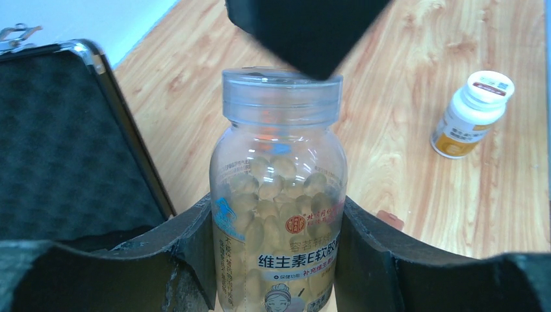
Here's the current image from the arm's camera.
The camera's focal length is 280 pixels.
Q1. Give me the width of the pill bottle at (475, 110), please. Roughly is fine.
A1. 51 mm

Q2. what length is the pill bottle at (475, 110)
Roughly is fine.
A2. 110 mm

